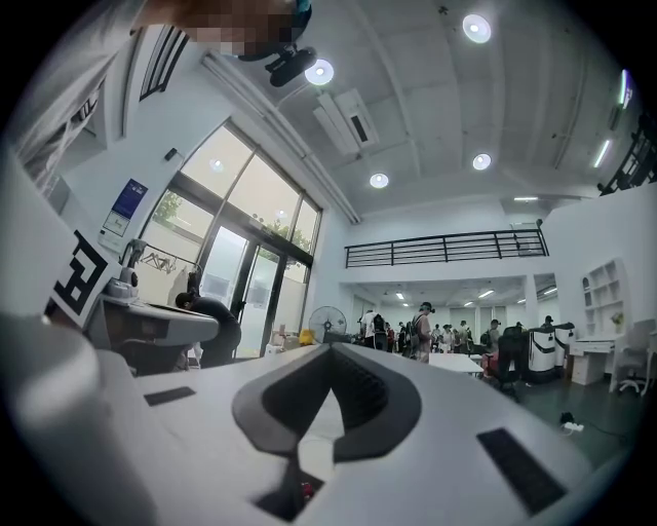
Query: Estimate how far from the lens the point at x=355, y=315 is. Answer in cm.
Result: 604.2
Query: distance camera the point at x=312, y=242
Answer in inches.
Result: 174.4
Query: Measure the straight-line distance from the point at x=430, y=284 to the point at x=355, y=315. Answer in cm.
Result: 316.9
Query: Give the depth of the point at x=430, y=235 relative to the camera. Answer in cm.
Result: 406.8
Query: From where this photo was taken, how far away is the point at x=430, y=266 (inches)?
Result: 144.9
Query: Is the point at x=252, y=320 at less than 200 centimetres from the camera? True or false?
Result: false
